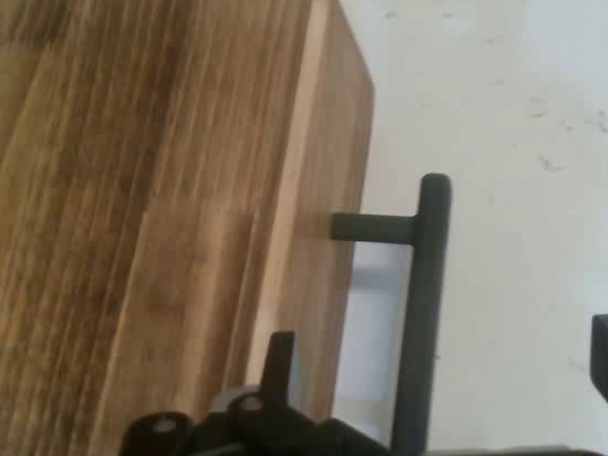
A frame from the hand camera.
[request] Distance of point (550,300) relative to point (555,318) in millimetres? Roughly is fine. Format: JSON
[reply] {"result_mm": 9}
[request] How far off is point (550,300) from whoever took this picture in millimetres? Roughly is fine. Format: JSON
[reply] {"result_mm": 341}
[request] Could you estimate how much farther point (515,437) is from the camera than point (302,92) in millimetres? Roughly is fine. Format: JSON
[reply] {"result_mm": 47}
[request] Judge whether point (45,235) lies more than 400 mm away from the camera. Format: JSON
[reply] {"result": false}
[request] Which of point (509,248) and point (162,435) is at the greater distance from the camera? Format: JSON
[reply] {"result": "point (509,248)"}
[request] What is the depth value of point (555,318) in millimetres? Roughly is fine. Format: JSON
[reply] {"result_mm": 338}
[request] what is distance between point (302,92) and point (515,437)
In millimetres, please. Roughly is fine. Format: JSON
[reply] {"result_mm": 196}
